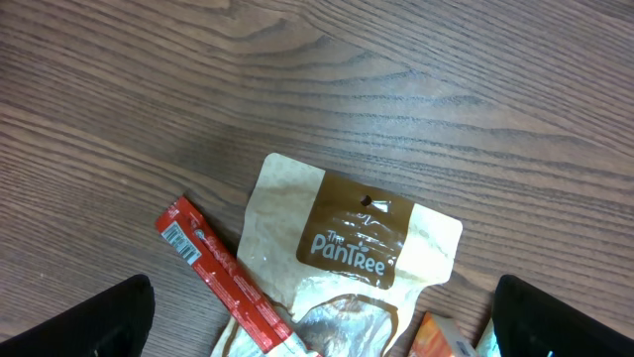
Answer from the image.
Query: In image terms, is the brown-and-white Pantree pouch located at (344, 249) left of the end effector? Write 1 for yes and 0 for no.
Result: 0
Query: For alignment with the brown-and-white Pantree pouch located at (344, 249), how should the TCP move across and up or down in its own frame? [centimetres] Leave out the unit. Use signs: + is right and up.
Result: 1.9, -6.8
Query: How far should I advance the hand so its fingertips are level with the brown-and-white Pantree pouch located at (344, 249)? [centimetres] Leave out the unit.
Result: 10.6
